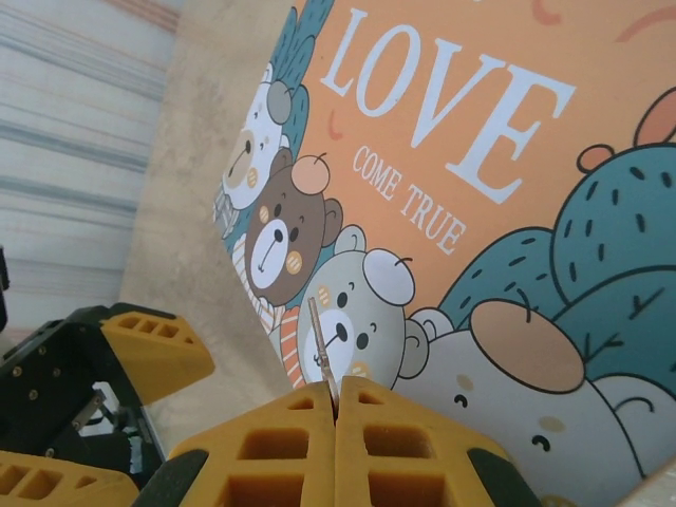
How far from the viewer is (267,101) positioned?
16.2 centimetres

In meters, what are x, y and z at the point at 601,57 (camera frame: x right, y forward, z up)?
(0.044, 0.068, 0.032)

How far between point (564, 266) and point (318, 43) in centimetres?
11.0

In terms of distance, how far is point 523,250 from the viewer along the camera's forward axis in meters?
0.07

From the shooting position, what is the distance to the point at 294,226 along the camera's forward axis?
136 millimetres

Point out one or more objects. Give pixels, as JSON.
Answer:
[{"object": "thin silvery key", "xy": [320, 343]}]

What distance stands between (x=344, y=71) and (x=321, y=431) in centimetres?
10.1

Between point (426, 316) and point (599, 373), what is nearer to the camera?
point (599, 373)

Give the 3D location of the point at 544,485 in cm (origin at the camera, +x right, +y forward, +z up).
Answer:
(3.4, 6.8, -3.9)

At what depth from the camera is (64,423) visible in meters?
0.22

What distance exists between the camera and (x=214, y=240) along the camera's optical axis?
370mm

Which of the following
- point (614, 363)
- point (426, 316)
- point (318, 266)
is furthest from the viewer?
point (318, 266)

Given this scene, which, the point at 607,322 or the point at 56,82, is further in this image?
the point at 56,82

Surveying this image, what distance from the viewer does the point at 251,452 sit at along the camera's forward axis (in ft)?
0.23

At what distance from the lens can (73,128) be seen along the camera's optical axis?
0.59 m

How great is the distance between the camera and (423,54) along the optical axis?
98 mm

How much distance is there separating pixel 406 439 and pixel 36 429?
21.5cm

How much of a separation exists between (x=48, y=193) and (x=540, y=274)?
702mm
